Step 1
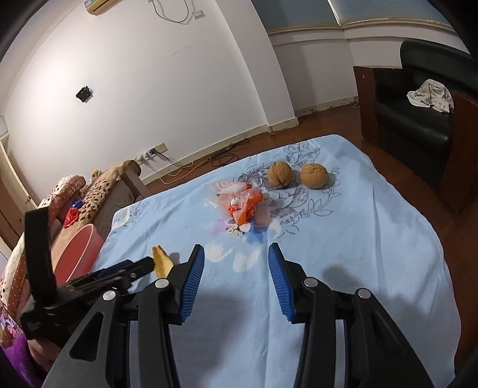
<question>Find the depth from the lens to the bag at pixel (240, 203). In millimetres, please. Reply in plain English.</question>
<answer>The distance between the lens and the bag at pixel (240, 203) is 212 mm.</answer>
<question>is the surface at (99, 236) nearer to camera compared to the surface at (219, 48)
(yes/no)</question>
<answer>yes</answer>
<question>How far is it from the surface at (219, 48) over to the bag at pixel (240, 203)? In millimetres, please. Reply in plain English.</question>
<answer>The 3D distance between the surface at (219, 48) and the bag at pixel (240, 203) comes to 1610 mm.</answer>
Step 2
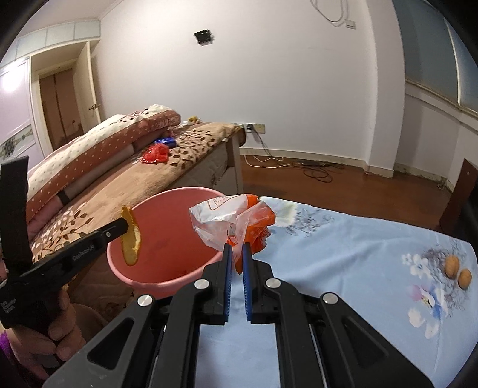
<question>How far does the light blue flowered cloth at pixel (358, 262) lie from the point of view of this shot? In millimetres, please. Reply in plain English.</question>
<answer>The z-distance from the camera to the light blue flowered cloth at pixel (358, 262) is 210 mm.</answer>
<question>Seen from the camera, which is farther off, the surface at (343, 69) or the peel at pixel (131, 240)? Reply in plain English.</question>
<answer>Between the surface at (343, 69) and the peel at pixel (131, 240), the more distant from the lens is the surface at (343, 69).</answer>
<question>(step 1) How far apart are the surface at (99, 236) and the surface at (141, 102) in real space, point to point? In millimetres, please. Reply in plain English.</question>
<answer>The distance of the surface at (99, 236) from the surface at (141, 102) is about 1501 mm.</answer>
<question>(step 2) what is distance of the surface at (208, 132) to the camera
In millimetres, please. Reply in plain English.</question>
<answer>The camera sees the surface at (208, 132) at a depth of 765 mm.</answer>
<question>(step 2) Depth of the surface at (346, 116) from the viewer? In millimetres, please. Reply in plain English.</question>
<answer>The camera is separated from the surface at (346, 116) by 1231 mm.</answer>
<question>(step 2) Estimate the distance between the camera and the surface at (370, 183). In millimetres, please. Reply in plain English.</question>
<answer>Relative to the camera, the surface at (370, 183) sits at a depth of 1228 mm.</answer>
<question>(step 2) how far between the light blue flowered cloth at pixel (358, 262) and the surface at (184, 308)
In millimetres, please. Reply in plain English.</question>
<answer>Straight-line distance, the light blue flowered cloth at pixel (358, 262) to the surface at (184, 308): 248 mm.</answer>
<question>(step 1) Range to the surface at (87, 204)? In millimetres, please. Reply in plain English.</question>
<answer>The surface at (87, 204) lies at roughly 601 mm from the camera.</answer>
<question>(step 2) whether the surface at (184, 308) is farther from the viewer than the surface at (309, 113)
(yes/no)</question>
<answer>no</answer>
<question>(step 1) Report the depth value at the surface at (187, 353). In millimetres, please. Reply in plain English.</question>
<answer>The distance between the lens and the surface at (187, 353) is 128 mm.</answer>
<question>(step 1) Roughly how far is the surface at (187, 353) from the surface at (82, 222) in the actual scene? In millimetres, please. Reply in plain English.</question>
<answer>The real-world distance between the surface at (187, 353) and the surface at (82, 222) is approximately 673 mm.</answer>
